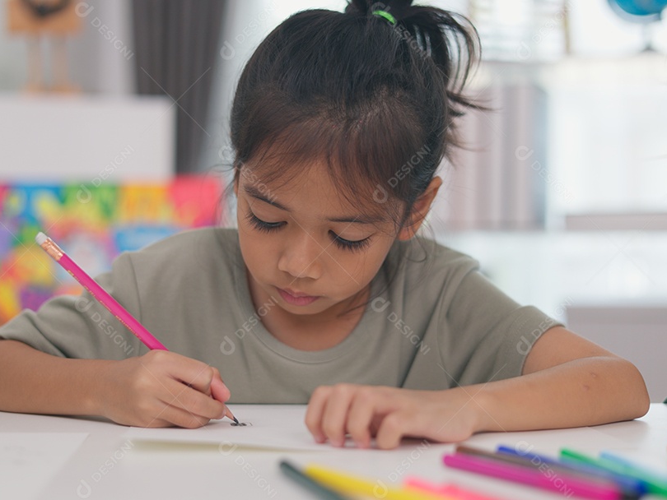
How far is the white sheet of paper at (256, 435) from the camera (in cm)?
66.6
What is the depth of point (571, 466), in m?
0.481
